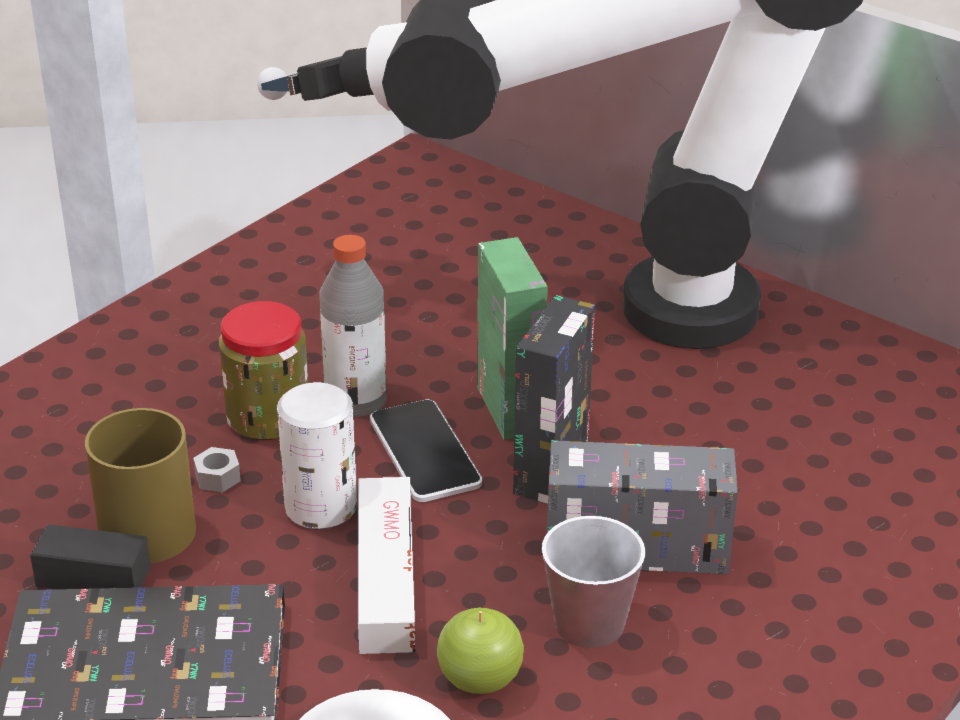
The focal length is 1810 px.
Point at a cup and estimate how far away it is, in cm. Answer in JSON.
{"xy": [593, 561], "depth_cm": 153.6}
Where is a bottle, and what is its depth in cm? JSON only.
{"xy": [354, 327], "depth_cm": 170.7}
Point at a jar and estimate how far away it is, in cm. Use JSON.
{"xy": [260, 365], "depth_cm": 167.9}
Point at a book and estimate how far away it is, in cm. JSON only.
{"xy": [144, 654], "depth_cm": 146.5}
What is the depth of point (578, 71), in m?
2.024
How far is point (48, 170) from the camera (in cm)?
373.0
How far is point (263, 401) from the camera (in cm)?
170.3
